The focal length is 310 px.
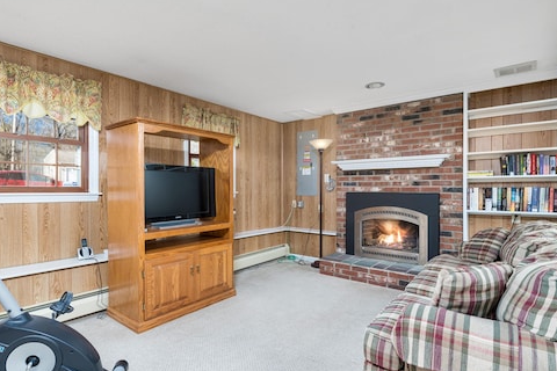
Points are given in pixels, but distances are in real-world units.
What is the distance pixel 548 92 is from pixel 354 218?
2.58 metres

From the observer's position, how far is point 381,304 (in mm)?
3202

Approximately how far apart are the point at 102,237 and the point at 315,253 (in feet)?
10.3

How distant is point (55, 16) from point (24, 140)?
114 cm

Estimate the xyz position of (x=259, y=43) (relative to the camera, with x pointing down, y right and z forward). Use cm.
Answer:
(-115, -16, 253)

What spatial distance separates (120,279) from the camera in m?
2.82

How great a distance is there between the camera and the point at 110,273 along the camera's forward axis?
293 centimetres

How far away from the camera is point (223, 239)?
135 inches

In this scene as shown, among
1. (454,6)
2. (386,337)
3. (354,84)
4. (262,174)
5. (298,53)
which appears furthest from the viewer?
(262,174)

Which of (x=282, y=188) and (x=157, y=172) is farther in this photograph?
(x=282, y=188)

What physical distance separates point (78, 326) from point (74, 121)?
184 cm

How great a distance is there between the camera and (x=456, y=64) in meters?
2.97

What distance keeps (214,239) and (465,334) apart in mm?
2610

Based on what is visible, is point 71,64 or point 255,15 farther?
point 71,64

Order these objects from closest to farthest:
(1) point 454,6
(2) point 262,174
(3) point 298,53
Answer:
(1) point 454,6, (3) point 298,53, (2) point 262,174

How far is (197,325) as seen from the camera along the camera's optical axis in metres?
2.72

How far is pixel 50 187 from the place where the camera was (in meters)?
2.78

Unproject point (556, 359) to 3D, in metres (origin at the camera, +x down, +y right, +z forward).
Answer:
(0.62, 0.99, 1.11)

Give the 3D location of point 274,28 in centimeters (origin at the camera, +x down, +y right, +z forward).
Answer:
(-115, -3, 228)

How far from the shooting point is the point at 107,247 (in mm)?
3083

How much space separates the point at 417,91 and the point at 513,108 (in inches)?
39.7

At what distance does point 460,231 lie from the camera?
372 centimetres
